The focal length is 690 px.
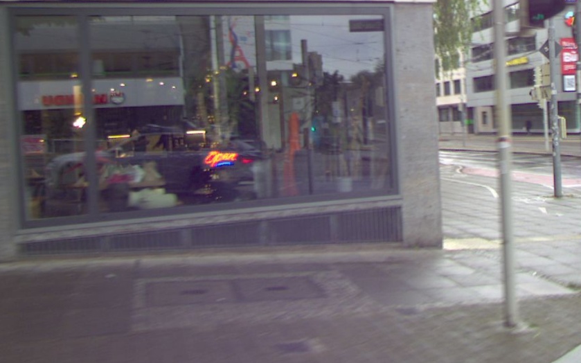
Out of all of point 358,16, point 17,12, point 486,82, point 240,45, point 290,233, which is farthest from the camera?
point 486,82

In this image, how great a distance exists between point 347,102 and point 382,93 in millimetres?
1926

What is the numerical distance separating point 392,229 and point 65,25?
474 centimetres

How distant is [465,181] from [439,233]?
10775 millimetres

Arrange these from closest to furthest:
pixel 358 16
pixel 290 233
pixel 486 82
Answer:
1. pixel 290 233
2. pixel 358 16
3. pixel 486 82

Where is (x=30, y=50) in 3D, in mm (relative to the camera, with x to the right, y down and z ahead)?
(-3949, -1952, 10999)

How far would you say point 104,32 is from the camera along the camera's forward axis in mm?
9384

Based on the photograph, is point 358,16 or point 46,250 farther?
point 358,16

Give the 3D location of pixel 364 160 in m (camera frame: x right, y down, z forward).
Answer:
(1.11, -0.30, 10.09)

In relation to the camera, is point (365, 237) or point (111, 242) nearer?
point (111, 242)

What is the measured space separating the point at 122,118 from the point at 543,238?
46.7ft

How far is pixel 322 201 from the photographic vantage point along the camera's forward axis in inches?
339

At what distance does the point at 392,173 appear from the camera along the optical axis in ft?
28.9

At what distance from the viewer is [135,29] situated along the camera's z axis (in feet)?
30.2

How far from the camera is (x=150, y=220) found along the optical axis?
8205mm

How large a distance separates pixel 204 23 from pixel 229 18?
1.10ft

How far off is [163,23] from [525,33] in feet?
16.4

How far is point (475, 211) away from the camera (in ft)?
43.1

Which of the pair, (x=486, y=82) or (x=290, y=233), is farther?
(x=486, y=82)

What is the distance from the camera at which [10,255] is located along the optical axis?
795 centimetres

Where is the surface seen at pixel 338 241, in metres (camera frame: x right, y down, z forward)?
(0.62, 0.72, 8.70)

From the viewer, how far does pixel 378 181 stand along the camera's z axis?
9.17m

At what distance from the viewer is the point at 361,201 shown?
8702 millimetres
